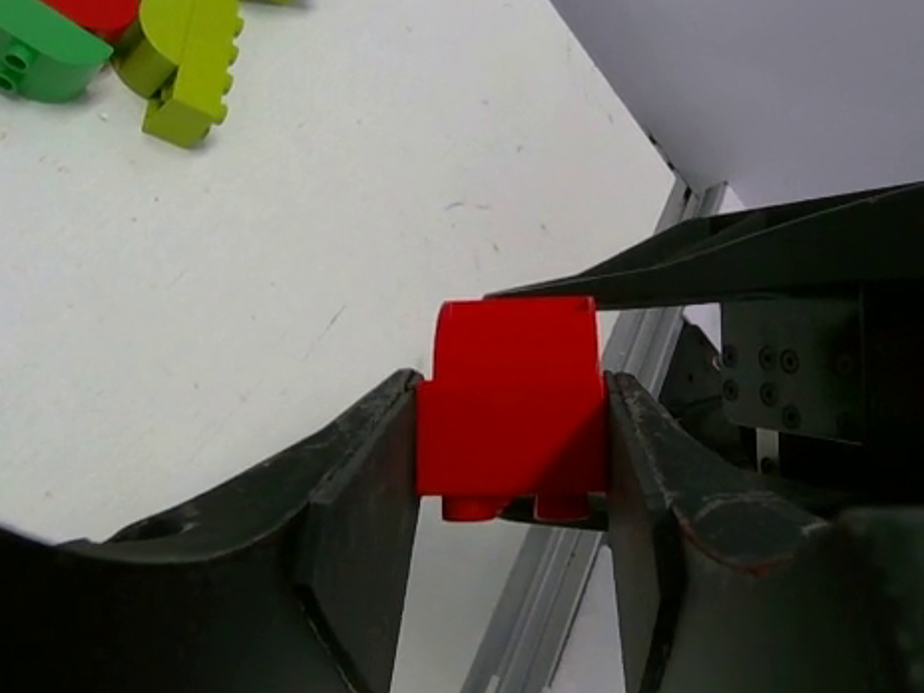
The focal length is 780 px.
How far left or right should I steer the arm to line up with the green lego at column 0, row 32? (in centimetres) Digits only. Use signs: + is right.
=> -18.4
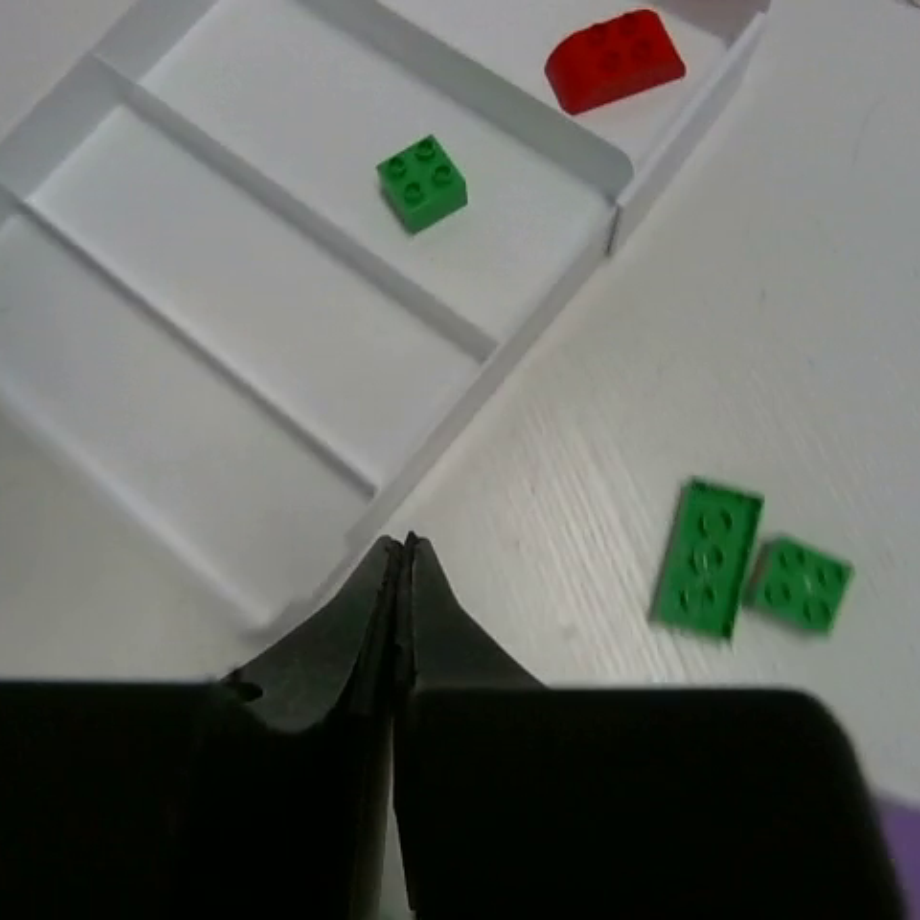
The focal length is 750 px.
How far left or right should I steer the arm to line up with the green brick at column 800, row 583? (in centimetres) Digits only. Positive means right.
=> 15.2
